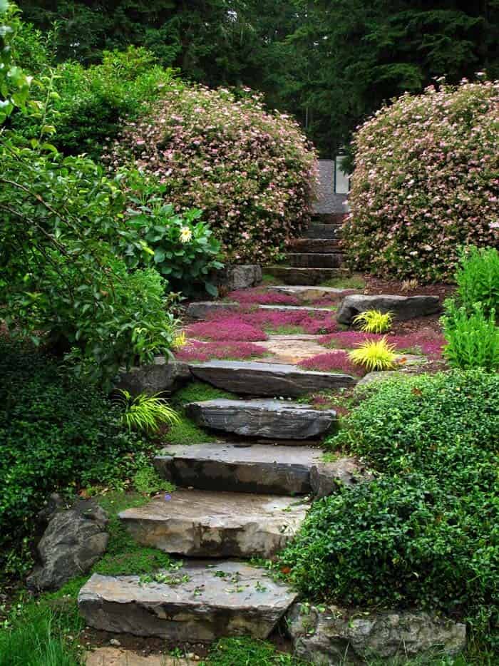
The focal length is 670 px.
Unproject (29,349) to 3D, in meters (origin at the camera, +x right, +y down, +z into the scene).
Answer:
(-1.76, 0.13, 5.39)

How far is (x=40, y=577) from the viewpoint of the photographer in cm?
363

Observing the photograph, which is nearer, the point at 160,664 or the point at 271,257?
the point at 160,664

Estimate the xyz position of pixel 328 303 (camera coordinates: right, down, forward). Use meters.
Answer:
(0.94, -0.35, 7.93)

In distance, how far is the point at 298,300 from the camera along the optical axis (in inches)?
316

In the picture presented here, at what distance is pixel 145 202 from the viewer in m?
7.33

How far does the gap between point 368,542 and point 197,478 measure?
1382 millimetres

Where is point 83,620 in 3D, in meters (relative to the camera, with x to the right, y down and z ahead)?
(-0.83, 1.43, 3.35)

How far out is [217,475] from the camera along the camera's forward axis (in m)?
4.17

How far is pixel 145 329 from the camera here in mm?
4008

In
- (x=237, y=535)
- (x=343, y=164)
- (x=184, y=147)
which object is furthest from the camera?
(x=343, y=164)

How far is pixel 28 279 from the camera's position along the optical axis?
4332 millimetres

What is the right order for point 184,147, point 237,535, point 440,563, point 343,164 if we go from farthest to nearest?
point 343,164
point 184,147
point 237,535
point 440,563

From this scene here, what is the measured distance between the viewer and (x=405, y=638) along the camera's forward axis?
120 inches

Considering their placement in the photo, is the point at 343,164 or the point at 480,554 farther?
the point at 343,164

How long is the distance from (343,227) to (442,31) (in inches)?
178

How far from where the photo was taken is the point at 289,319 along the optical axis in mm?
7254

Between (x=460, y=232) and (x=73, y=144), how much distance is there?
5242 mm

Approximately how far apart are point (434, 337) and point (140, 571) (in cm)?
356

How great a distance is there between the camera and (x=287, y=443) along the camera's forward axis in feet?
14.8

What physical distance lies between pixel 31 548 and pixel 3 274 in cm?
177

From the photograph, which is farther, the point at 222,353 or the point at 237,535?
the point at 222,353

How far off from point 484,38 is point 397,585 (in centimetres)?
1047
